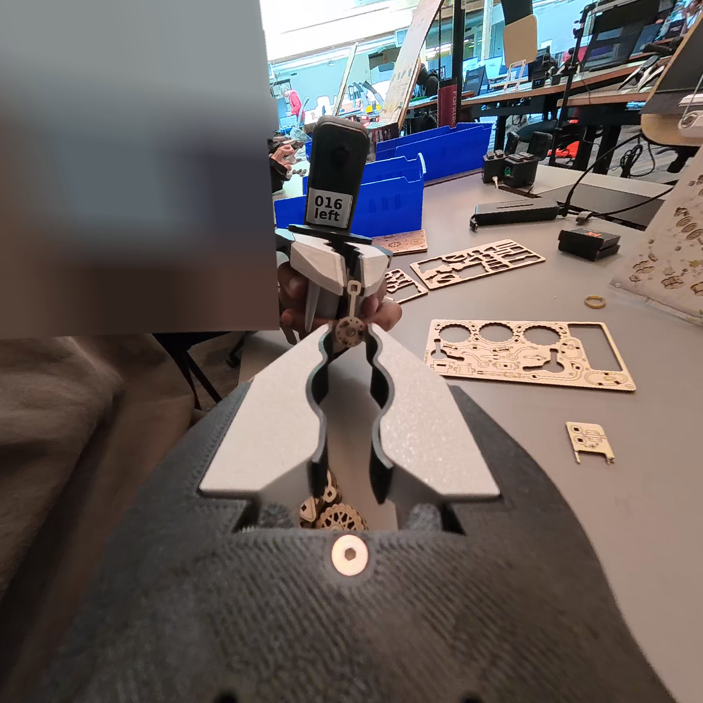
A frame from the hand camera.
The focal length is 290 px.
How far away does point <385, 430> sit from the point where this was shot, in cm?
7.8 cm

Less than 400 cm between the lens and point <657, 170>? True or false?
true

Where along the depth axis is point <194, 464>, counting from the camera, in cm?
6.9 cm

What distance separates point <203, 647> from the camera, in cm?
4.0 cm

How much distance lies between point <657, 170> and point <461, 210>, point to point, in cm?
235.4 cm

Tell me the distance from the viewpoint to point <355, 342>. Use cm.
14.5 cm

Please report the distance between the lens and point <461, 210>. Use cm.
62.6 cm

